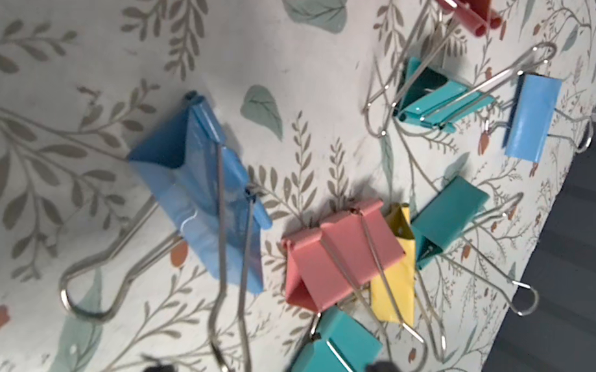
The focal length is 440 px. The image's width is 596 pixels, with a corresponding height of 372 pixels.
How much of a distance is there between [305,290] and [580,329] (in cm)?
42.4

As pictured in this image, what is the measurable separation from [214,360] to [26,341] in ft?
0.223

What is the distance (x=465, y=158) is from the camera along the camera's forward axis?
0.860 ft

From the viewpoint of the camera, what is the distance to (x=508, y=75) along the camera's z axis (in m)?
0.269

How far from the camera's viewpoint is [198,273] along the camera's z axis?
139mm

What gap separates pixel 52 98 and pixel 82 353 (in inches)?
2.61

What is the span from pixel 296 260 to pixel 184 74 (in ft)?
0.254

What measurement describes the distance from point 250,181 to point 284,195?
1.9cm

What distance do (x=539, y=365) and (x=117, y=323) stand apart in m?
0.487

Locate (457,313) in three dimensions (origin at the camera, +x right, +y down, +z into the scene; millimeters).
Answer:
(113, 83, 335)

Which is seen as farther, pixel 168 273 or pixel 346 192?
pixel 346 192

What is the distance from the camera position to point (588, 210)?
508 millimetres

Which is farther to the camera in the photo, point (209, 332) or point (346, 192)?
point (346, 192)

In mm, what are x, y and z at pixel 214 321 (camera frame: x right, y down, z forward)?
(-29, 42, 151)

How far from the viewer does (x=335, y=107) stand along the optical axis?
16.3 centimetres

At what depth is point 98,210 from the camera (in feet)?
0.354

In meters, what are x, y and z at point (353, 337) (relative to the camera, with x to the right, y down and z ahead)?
(0.022, 0.059, 0.196)

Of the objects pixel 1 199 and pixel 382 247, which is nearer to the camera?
pixel 1 199

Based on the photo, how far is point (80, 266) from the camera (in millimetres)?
110

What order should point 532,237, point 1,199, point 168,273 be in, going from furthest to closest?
point 532,237, point 168,273, point 1,199

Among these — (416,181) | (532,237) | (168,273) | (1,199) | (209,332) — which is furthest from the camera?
(532,237)

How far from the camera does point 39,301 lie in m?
0.105

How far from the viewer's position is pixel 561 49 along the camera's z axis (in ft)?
1.064
